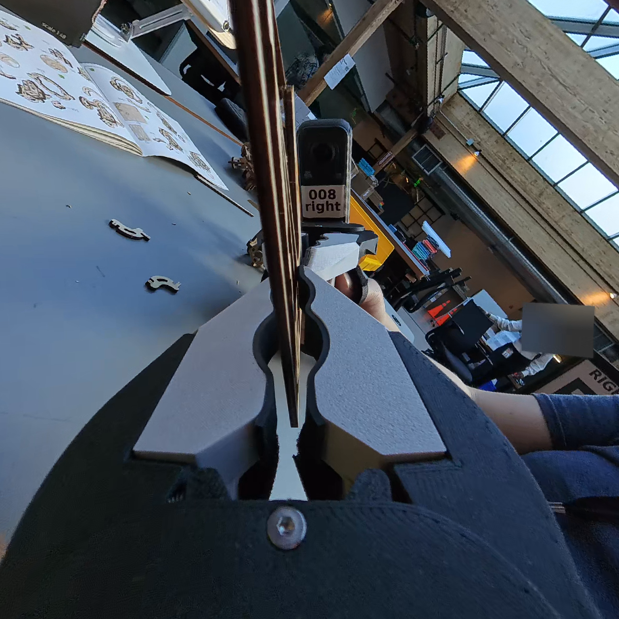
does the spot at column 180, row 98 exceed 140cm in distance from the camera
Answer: No.
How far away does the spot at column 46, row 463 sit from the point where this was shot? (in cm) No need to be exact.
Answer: Estimated at 11cm.
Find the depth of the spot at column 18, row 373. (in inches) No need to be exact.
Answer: Maybe 5in.
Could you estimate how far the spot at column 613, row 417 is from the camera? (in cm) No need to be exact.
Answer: Somewhere near 37cm.
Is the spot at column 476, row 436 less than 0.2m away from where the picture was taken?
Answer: Yes.
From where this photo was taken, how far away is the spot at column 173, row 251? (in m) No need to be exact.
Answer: Roughly 0.25m from the viewpoint.
